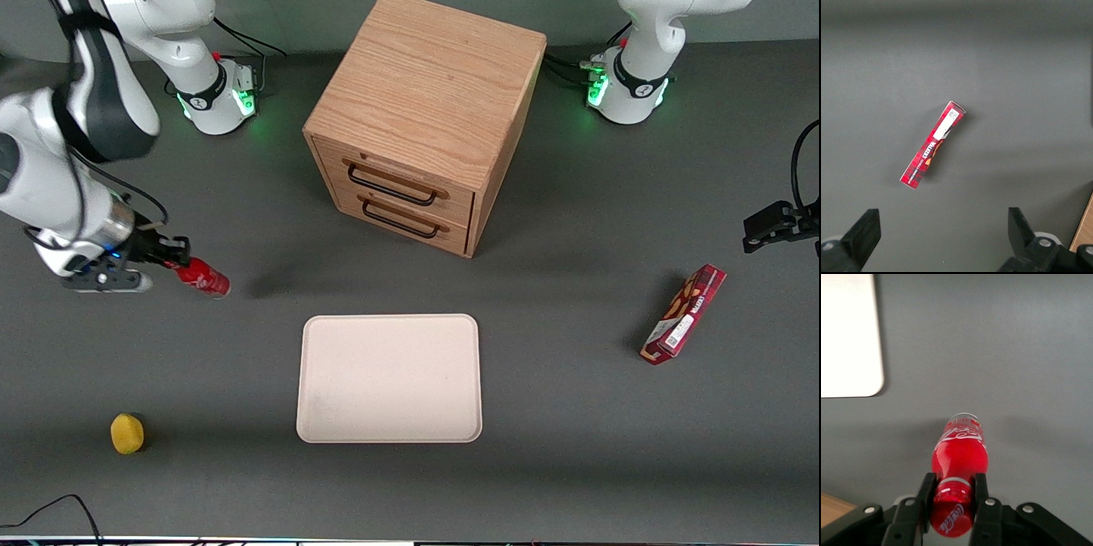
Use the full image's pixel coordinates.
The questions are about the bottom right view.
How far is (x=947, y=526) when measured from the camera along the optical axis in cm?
12.0

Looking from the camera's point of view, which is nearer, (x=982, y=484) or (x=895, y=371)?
(x=982, y=484)

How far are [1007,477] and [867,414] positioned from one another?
30.8cm

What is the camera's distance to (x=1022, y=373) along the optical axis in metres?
0.398

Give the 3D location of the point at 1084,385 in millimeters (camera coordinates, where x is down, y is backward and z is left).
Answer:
(-45, -390, -235)

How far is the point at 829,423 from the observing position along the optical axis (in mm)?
454

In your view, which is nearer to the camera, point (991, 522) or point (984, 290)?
point (991, 522)

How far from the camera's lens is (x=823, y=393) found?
1.447 ft

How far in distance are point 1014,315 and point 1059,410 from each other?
0.193 meters

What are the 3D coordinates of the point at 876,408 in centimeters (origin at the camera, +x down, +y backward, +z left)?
(-0.3, -43.8, 15.8)

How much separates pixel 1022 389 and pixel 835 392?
1.193 feet

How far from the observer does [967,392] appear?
1.361 ft

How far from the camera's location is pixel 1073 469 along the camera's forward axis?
42.2cm

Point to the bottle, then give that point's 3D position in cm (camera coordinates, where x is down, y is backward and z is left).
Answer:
(959, 454), at (3.3, -16.3, -0.2)

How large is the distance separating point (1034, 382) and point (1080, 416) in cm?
11.2

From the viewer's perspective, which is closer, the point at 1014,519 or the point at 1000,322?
the point at 1014,519

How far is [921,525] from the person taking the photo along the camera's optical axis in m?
0.107

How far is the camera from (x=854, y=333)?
41.3 centimetres
